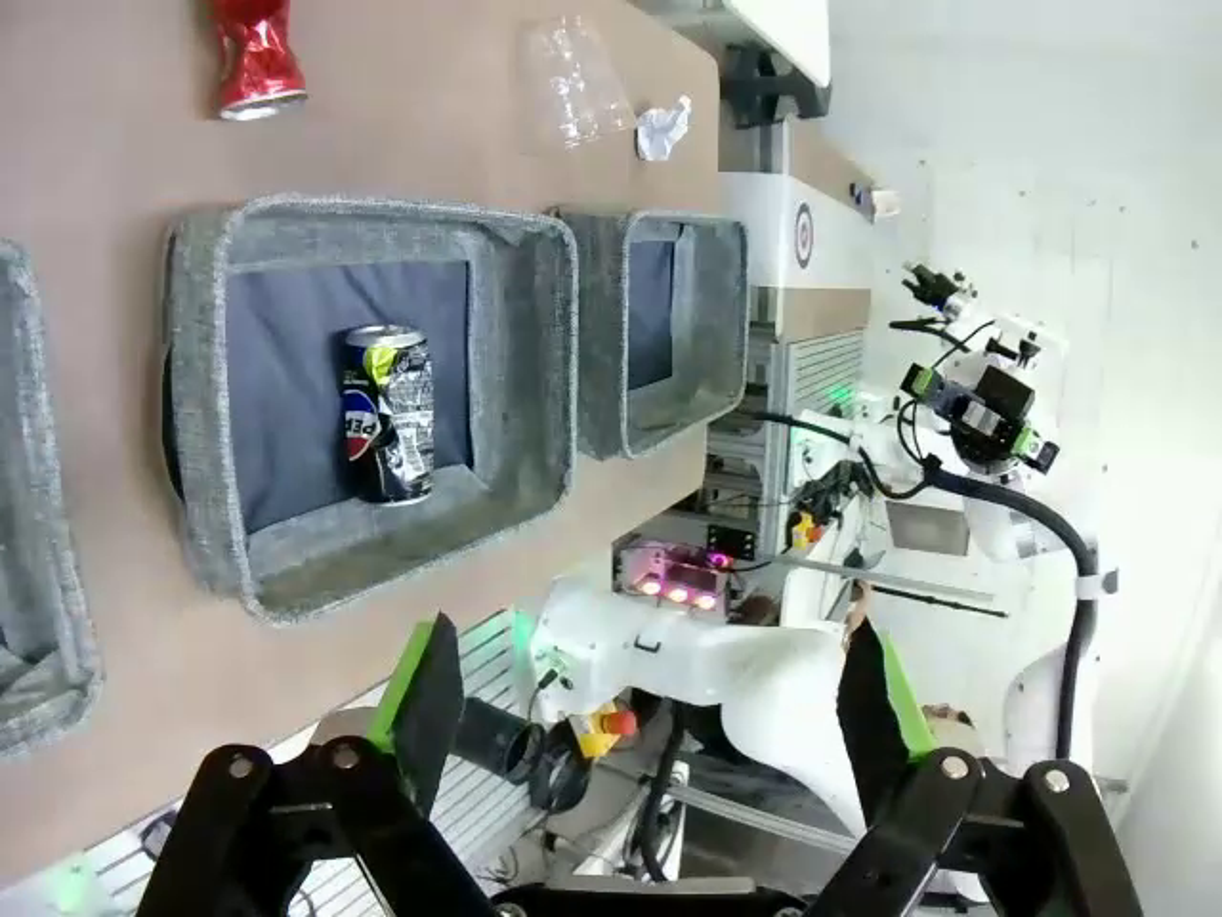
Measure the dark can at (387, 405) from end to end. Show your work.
True size ≈ 11.3 cm
Endpoints: (387, 325), (387, 501)
Apparent size = 501 − 325 = 176 px
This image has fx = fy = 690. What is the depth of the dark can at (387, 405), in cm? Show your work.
Distance = focal length × true size ÷ apparent size = 690 × 11.3 ÷ 176 = 44.3 cm
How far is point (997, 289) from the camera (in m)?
2.71
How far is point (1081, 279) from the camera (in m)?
2.48
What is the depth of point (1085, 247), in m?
2.43
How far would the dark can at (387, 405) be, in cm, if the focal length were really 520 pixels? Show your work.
Distance = focal length × true size ÷ apparent size = 520 × 11.3 ÷ 176 = 33.4 cm
